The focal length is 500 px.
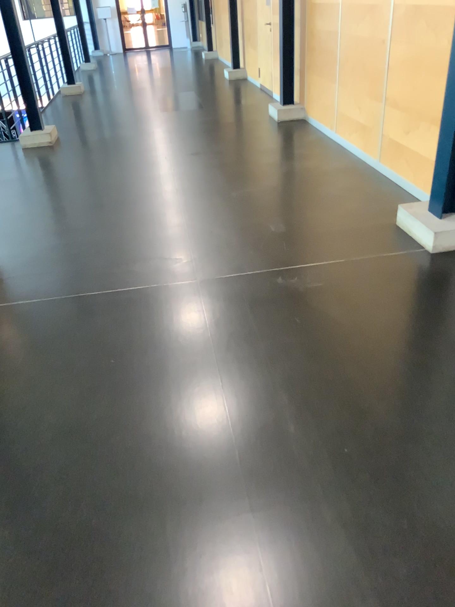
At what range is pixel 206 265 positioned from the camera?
325 centimetres

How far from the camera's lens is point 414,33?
365 centimetres

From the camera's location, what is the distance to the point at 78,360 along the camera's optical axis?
2.46m

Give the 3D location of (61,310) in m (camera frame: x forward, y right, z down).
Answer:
(2.87, -0.94, 0.08)

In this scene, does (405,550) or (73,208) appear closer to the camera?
(405,550)

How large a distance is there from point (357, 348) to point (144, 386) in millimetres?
1019

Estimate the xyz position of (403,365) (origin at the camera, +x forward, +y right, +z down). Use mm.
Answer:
(2264, 796, 308)

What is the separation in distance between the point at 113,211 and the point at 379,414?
9.66 ft

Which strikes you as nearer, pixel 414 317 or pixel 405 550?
pixel 405 550

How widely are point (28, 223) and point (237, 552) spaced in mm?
3337

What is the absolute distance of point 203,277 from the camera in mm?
3115

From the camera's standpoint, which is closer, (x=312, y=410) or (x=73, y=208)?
(x=312, y=410)

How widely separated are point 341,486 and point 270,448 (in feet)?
0.97

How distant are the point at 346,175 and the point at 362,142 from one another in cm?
56

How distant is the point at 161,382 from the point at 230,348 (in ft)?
1.26

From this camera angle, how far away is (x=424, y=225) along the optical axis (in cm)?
336

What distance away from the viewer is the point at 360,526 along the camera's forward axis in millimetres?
1602

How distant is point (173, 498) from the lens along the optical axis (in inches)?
68.3

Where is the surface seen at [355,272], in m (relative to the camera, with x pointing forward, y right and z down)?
(3.04, 0.78, -0.15)

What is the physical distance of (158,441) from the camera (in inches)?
77.6

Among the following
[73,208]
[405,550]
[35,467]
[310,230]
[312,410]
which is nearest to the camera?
[405,550]

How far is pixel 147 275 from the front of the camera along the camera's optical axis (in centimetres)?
319

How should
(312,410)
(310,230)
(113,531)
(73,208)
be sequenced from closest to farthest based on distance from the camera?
(113,531) → (312,410) → (310,230) → (73,208)
